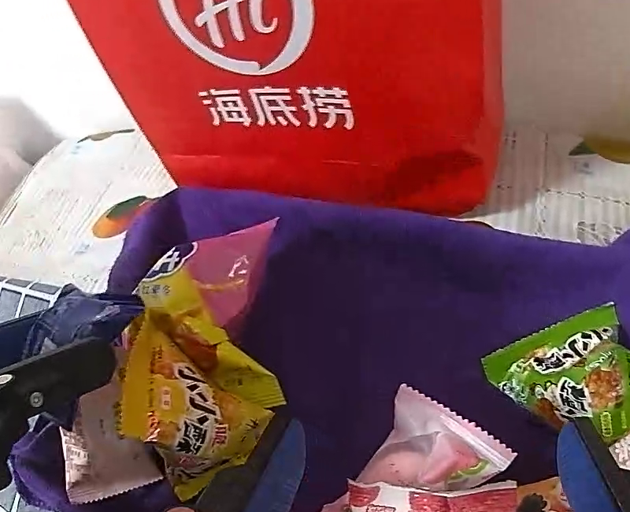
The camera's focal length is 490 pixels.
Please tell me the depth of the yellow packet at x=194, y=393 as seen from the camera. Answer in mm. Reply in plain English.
The z-distance from the camera to the yellow packet at x=194, y=393 is 189mm.
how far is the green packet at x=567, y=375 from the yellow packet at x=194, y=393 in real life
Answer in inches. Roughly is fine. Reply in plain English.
Measured in 3D, the distance from the yellow packet at x=194, y=393 to the green packet at x=567, y=375 is 6in.
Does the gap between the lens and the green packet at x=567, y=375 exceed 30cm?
No.
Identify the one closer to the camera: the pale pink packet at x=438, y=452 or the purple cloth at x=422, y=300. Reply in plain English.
Measured from the camera, the closer of the pale pink packet at x=438, y=452 and the purple cloth at x=422, y=300 is the pale pink packet.
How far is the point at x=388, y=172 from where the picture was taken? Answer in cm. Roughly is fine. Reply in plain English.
The camera is separated from the point at x=388, y=172 by 26cm.
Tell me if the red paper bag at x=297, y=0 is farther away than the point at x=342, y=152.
No.
